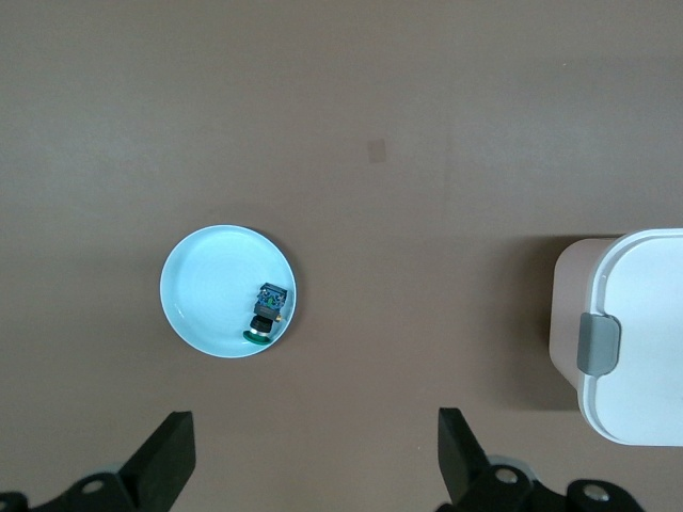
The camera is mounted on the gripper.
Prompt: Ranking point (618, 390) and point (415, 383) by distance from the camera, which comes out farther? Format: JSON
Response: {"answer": "point (415, 383)"}

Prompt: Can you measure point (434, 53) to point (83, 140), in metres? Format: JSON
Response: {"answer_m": 0.472}

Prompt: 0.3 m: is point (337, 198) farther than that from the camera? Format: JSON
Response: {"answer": true}

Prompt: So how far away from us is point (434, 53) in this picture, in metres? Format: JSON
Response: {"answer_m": 0.521}

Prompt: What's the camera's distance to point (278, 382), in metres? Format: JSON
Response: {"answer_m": 0.594}

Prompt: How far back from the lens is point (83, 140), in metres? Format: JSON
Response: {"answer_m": 0.543}

